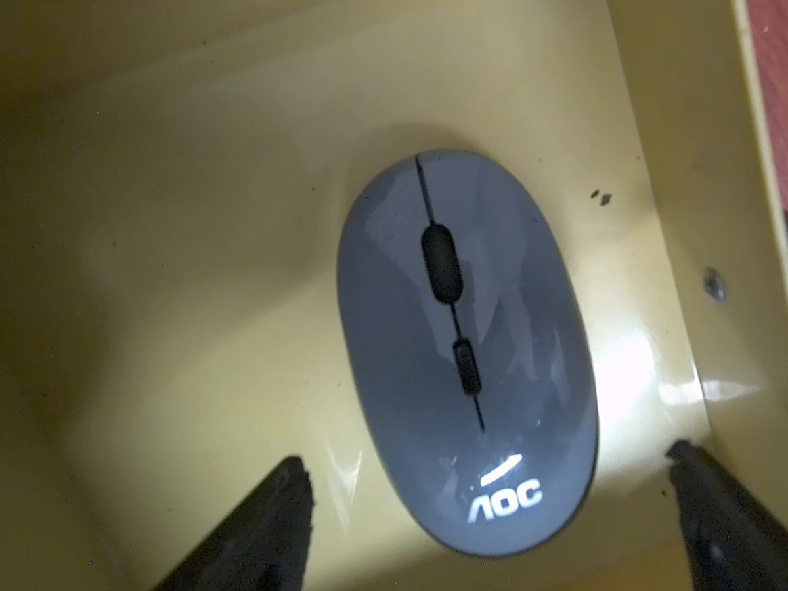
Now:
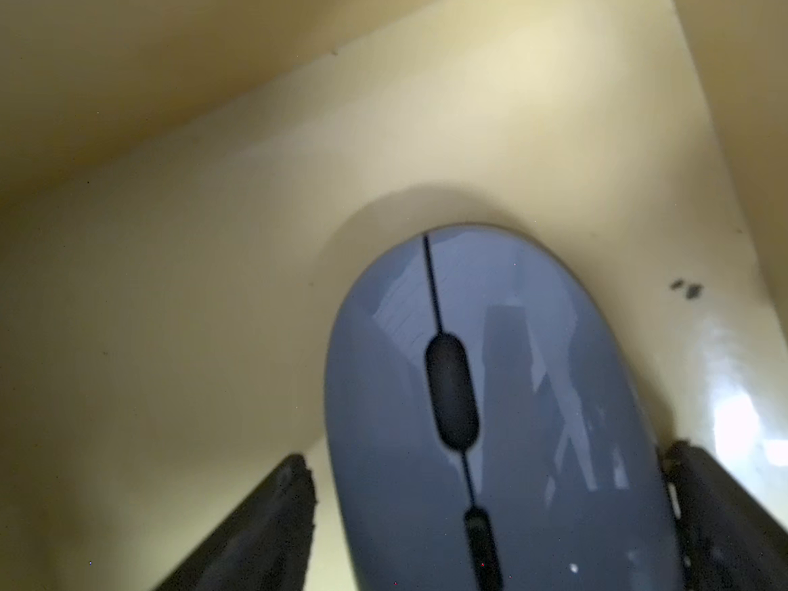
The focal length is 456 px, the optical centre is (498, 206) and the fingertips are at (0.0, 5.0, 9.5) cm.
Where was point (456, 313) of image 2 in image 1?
[449, 208]
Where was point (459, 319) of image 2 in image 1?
[451, 212]
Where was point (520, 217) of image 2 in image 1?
[488, 145]
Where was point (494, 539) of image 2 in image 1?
[475, 360]
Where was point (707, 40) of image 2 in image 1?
[623, 21]
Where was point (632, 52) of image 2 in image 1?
[574, 23]
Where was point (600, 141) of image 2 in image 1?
[548, 88]
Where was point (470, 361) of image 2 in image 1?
[458, 242]
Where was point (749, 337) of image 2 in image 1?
[641, 233]
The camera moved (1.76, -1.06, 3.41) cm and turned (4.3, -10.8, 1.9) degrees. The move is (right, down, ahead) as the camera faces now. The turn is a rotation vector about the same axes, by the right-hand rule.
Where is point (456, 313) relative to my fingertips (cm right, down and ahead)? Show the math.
Match in image 1: (449, 208)
Lens distortion: small
Corrected for the turn = (449, 208) rotated by (-4.3, 10.8, -1.9) degrees = (536, 243)
Parallax in x = 536 - 456 = 80 px
Pixels from centre = 536 - 498 = 38 px
Depth = (focal length * move right - pixels from centre * move ahead) / parallax = (456 * 1.76 - 38 * 3.41) / 80 = (802.56 - 129.58) / 80 = 672.98 / 80 = 8.4 cm
Right of the camera = (x - centre x) * depth / focal length = (456 - 498) * 8.4 / 456 = -0.8 cm
Down from the camera = (y - centre y) * depth / focal length = (313 - 206) * 8.4 / 456 = 2.0 cm
Offset = (right, down, depth) - fingertips = (-0.8, 2.0, 8.4) - (0.0, 5.0, 9.5) = (-0.8, -3.0, -1.1) cm
Between the fingers? no
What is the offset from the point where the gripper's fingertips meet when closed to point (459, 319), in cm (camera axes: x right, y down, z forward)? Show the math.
Match in image 1: (451, 212)
Lens distortion: small
Corrected for the turn = (451, 212) rotated by (-4.3, 10.8, -1.9) degrees = (538, 247)
Parallax in x = 538 - 459 = 79 px
Pixels from centre = 538 - 498 = 40 px
Depth = (focal length * move right - pixels from centre * move ahead) / parallax = (456 * 1.76 - 40 * 3.41) / 79 = (802.56 - 136.4) / 79 = 666.16 / 79 = 8.4 cm
Right of the camera = (x - centre x) * depth / focal length = (459 - 498) * 8.4 / 456 = -0.7 cm
Down from the camera = (y - centre y) * depth / focal length = (319 - 206) * 8.4 / 456 = 2.1 cm
Offset = (right, down, depth) - fingertips = (-0.7, 2.1, 8.4) - (0.0, 5.0, 9.5) = (-0.7, -2.9, -1.1) cm
Between the fingers? no
